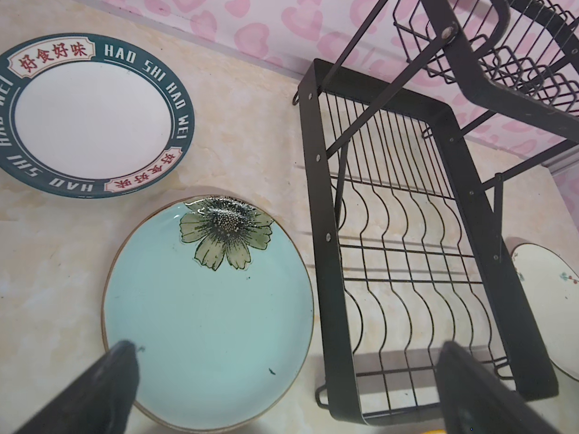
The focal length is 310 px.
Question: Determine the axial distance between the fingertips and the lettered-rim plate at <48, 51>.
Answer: About 31.1cm.

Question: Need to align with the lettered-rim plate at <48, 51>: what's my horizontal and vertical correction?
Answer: The move is 25.6cm left and 5.2cm up.

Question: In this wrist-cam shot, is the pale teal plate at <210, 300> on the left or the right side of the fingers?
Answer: Pretty sure it's left.

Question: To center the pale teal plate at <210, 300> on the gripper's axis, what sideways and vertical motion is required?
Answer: Shift 7.2cm left and 15.3cm down.

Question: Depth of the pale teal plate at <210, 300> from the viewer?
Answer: Depth: 31.3cm.

